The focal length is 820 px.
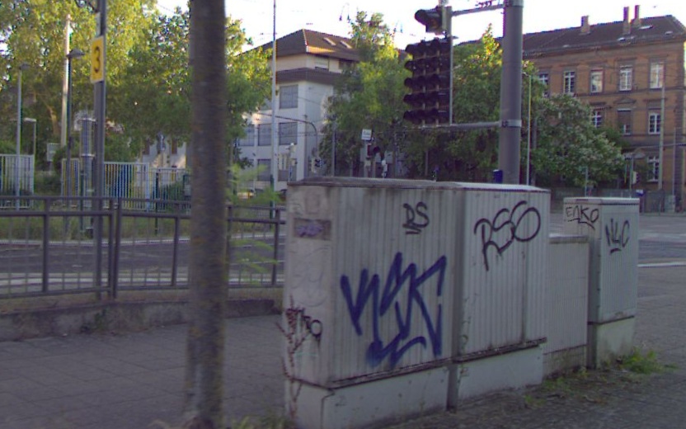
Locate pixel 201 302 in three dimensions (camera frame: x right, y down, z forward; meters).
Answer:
(-1.43, 0.86, 8.14)

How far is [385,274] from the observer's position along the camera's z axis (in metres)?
4.77

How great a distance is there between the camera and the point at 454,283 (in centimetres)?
531

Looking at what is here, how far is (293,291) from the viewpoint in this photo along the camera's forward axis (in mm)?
4657

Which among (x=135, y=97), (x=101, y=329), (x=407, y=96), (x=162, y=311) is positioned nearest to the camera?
(x=101, y=329)

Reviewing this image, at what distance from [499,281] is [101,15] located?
4.25 metres

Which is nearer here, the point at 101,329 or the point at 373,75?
the point at 101,329

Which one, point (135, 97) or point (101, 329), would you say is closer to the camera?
point (101, 329)

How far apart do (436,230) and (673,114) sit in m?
82.6

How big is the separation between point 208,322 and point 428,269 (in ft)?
11.4

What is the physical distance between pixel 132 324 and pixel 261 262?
171 inches

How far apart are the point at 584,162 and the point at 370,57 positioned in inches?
934

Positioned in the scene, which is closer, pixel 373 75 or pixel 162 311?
pixel 162 311

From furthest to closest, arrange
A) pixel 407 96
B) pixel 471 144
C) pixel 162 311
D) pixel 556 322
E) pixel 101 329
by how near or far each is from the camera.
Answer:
pixel 471 144
pixel 407 96
pixel 162 311
pixel 101 329
pixel 556 322

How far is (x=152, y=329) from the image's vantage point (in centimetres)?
745

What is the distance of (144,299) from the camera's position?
25.0 ft

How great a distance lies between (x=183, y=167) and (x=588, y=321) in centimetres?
2892

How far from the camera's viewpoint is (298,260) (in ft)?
15.2

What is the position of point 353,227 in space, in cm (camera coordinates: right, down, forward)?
(4, 6, 453)

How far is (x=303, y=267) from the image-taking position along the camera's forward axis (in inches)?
182

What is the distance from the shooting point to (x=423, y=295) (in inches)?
199

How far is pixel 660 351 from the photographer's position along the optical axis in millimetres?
7837

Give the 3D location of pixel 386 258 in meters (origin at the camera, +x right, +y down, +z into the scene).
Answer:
(0.23, 0.24, 4.77)
